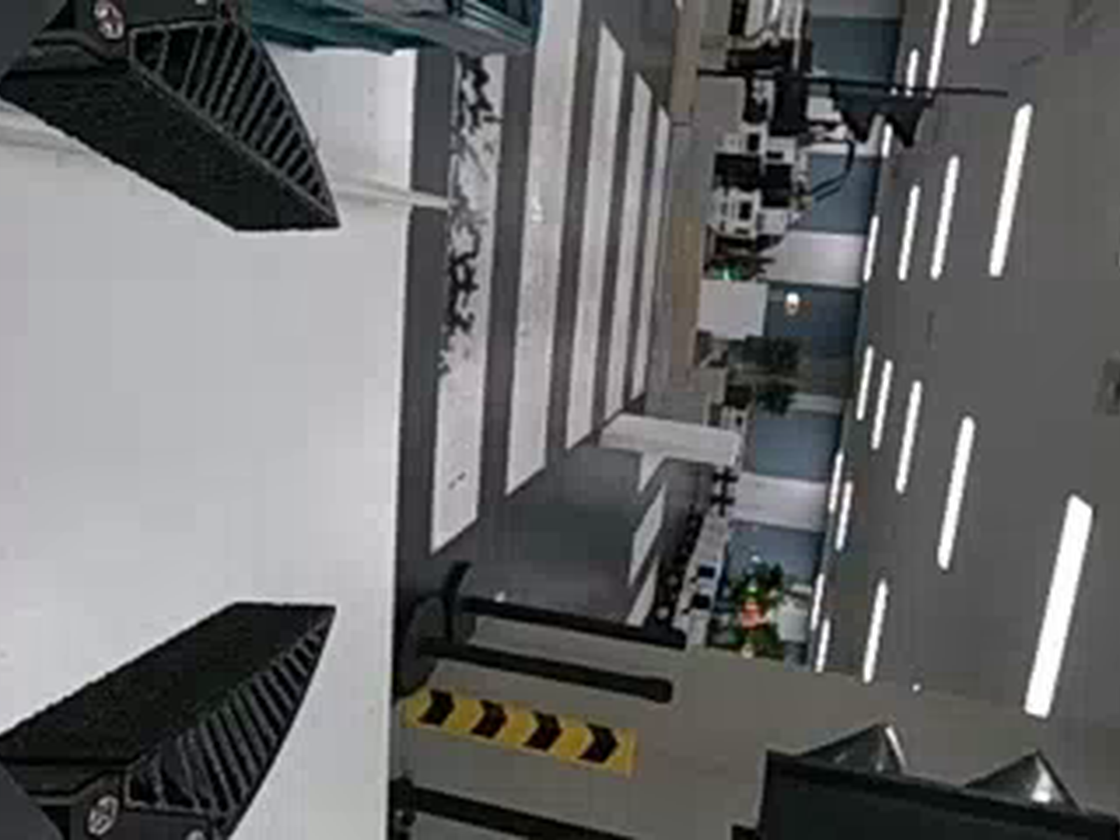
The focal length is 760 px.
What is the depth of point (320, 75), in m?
0.527
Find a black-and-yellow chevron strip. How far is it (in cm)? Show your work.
Position in the image: (502, 726)
Endpoints: (408, 703), (636, 755)
Size in the image = sqrt((636 - 408)^2 + (755 - 703)^2) = 234 px
Real size ≈ 78.2 cm
Distance = focal length * real size / size in the image = 760 * 78.2 / 234 = 254.0 cm
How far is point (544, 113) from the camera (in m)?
3.174
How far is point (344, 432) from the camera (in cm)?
60.1
